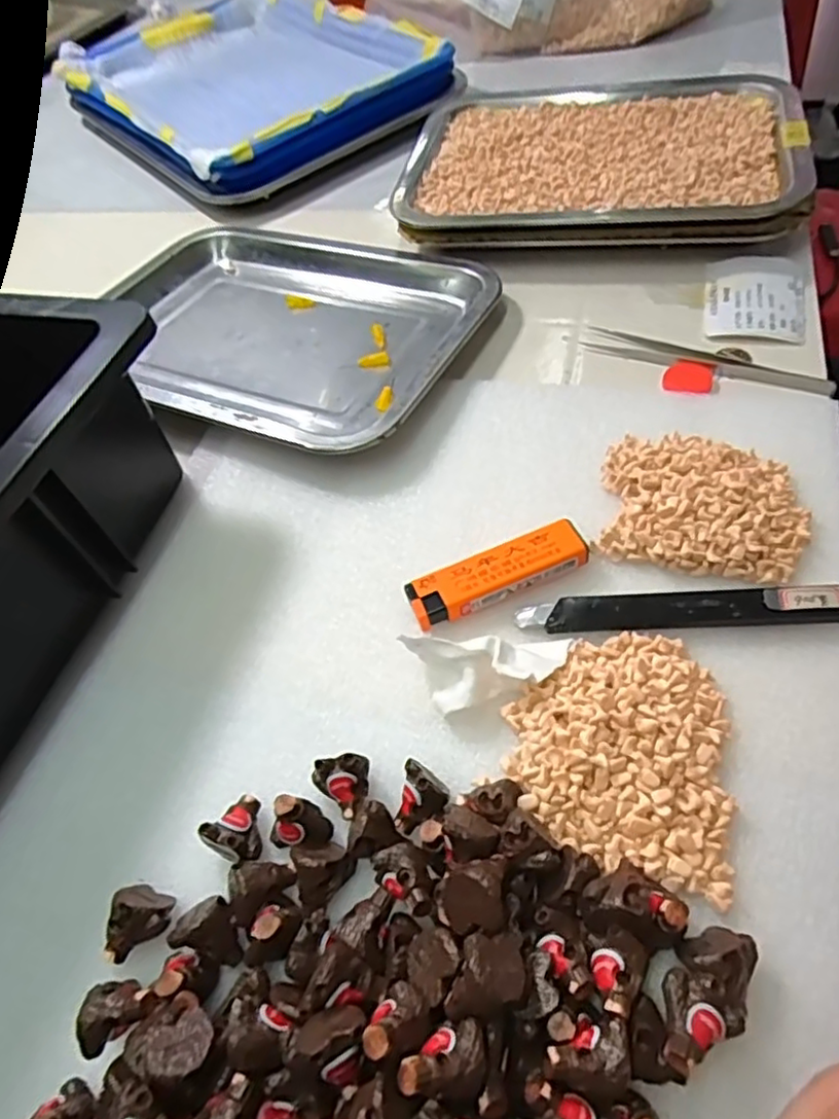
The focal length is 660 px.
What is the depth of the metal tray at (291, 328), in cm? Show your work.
Edge pixels: (124, 291), (465, 346)
True size ≈ 21.7 cm
Size in the image = √((465 − 124)² + (346 − 291)²) = 345 px
Distance = focal length × true size / size in the image = 660 × 21.7 / 345 = 41.5 cm
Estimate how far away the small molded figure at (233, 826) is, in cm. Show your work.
Edge pixels: (240, 797), (239, 864)
True size ≈ 2.4 cm
Size in the image = √((240 − 239)² + (864 − 797)²) = 67 px
Distance = focal length × true size / size in the image = 660 × 2.4 / 67 = 23.6 cm
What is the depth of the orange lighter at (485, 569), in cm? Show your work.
Edge pixels: (412, 609), (583, 538)
True size ≈ 8.2 cm
Size in the image = √((583 − 412)² + (609 − 538)²) = 185 px
Distance = focal length × true size / size in the image = 660 × 8.2 / 185 = 29.3 cm
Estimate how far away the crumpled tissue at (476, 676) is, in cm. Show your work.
Edge pixels: (399, 642), (574, 642)
True size ≈ 6.9 cm
Size in the image = 574 − 399 = 175 px
Distance = focal length × true size / size in the image = 660 × 6.9 / 175 = 26.0 cm
